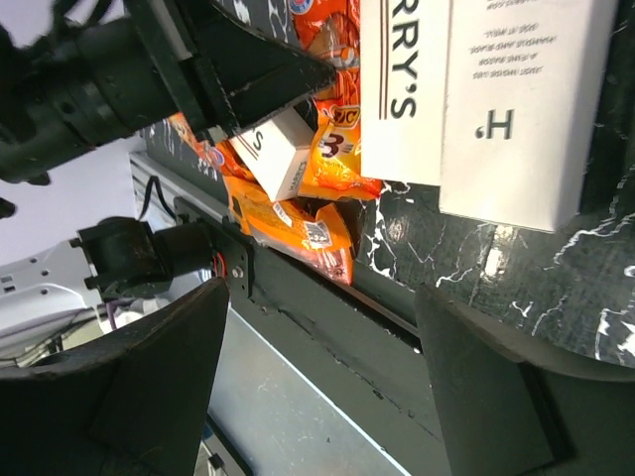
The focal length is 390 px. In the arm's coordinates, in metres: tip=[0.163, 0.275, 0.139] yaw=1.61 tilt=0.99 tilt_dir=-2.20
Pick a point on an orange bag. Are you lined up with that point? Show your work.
Orange bag: at (318, 242)
Spot straight below the gripper: (484, 230)
Offset right in the picture: about -0.117 m
Offset up in the picture: about -0.030 m
Picture right, in the arm's axes = (cos(yaw), sin(yaw)) = (cos(1.61), sin(1.61)) = (-0.039, 0.999)
Picture up, in the arm's axes = (-sin(yaw), cos(yaw)) = (-0.999, -0.039)
Move = offset right * picture right + offset up * picture up = -0.117 * (-0.039, 0.999) + (-0.030) * (-0.999, -0.039) = (0.035, -0.116) m
New position = tip + move = (0.163, 0.275) + (0.035, -0.116) = (0.198, 0.159) m
Distance to move = sqrt(0.035^2 + (-0.116)^2) = 0.121 m
Lined up (within 0.02 m)? 0.121 >= 0.02, so no
